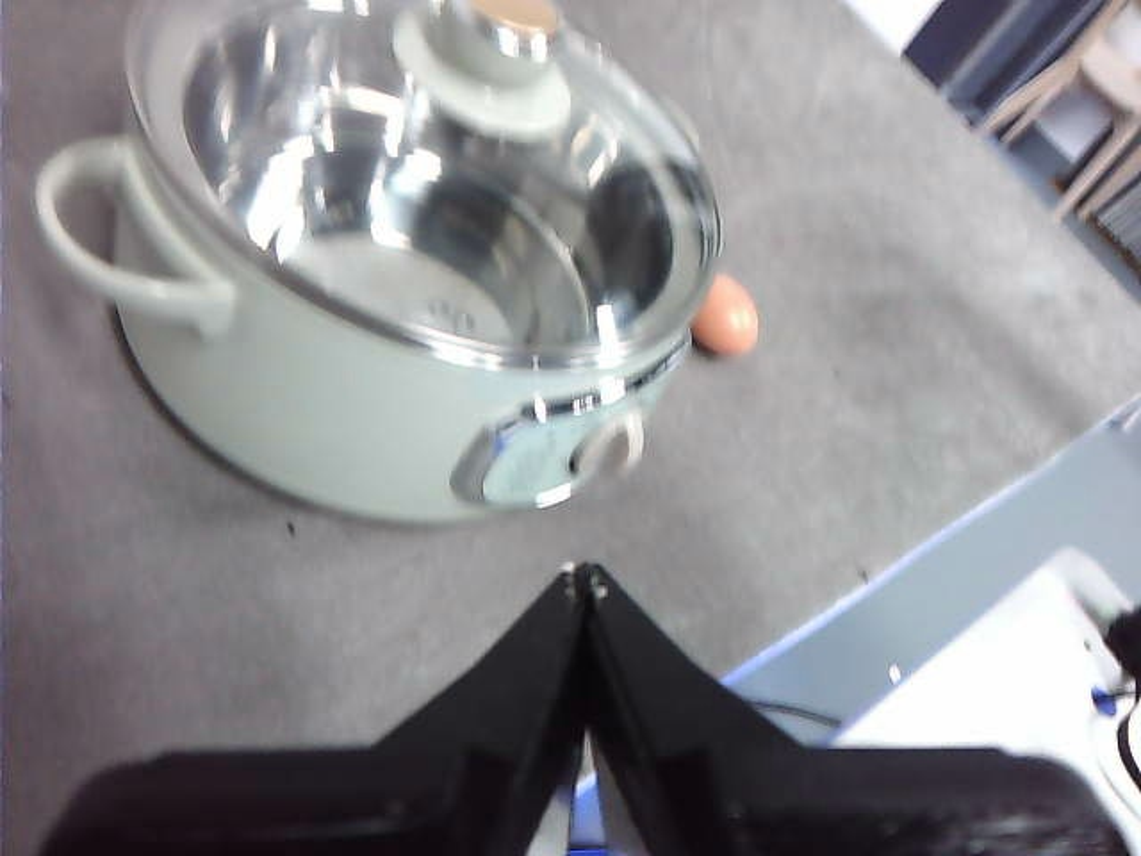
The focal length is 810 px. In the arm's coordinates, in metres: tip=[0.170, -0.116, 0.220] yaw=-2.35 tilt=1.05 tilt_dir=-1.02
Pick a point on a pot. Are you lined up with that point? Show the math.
Pot: pixel (337, 375)
Spot straight below the gripper: (352, 845)
Offset right in the picture ≈ -0.045 m
Offset up in the picture ≈ 0.119 m
Picture right, in the arm's axes = (cos(yaw), sin(yaw)) = (cos(-2.35), sin(-2.35)) = (-0.703, -0.711)
Picture up, in the arm's axes = (-sin(yaw), cos(yaw)) = (0.711, -0.703)
Move = offset right × picture right + offset up × picture up = -0.045 × (-0.703, -0.711) + 0.119 × (0.711, -0.703) = (0.116, -0.052) m
Target = tip + move = (0.170, -0.116) + (0.116, -0.052) = (0.286, -0.168) m
Length of the move = √(0.116² + (-0.052)²) = 0.127 m
Lined up (within 0.02 m)? 0.127 ≥ 0.02, so no
